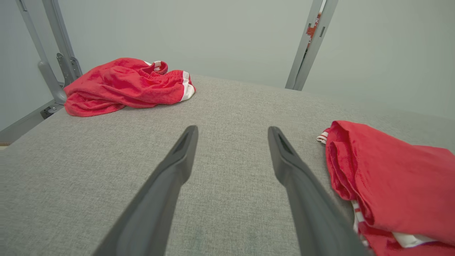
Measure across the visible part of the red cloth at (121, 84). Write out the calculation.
Actual size ≈ 22.4 cm
Edge pixels: (65, 92), (188, 75)
Apparent size = √((188 − 65)² + (92 − 75)²) = 124 px
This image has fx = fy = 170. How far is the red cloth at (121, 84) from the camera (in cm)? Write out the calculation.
Depth = focal length × actual size ÷ apparent size = 170 × 22.4 ÷ 124 = 30.7 cm
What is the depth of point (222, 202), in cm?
17.9
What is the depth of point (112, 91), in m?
0.276
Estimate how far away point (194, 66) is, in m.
0.742
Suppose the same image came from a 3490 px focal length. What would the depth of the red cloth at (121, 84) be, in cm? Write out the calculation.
Depth = focal length × actual size ÷ apparent size = 3490 × 22.4 ÷ 124 = 630.5 cm
